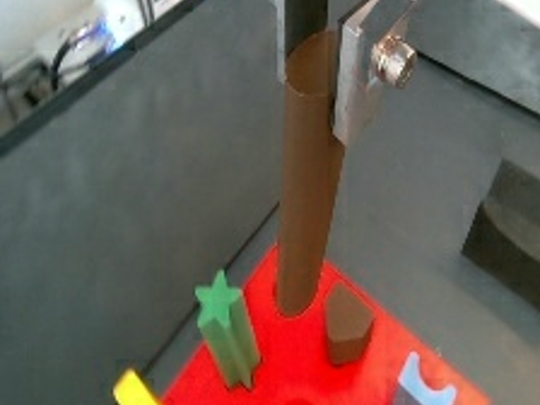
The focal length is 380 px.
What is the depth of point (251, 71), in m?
0.483
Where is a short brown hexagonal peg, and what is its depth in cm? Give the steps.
Pixel: (350, 319)
Endpoints: (326, 324), (372, 324)
Span in pixels = 372 - 326 = 46 px
Physical span ≈ 3.8 cm
Depth = focal length · physical span / span in pixels = 380 · 3.8 / 46 = 31.4 cm
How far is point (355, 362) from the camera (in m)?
0.346
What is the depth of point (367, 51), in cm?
11.0
